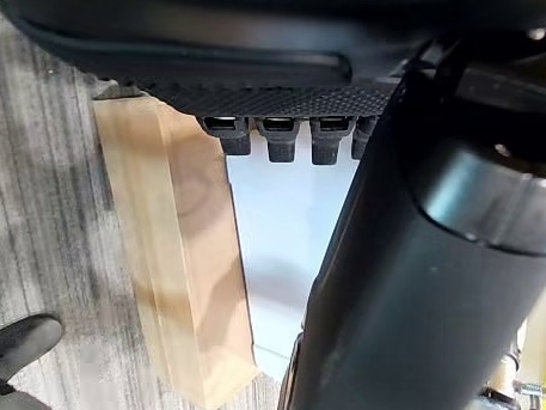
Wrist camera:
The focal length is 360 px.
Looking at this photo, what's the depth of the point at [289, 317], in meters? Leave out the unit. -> 0.55
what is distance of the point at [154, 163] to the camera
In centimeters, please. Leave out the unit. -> 52
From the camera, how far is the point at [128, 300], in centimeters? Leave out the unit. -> 69
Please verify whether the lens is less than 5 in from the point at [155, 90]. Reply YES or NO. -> YES.
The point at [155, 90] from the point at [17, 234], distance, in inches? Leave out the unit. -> 23
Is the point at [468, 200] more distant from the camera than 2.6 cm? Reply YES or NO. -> YES.
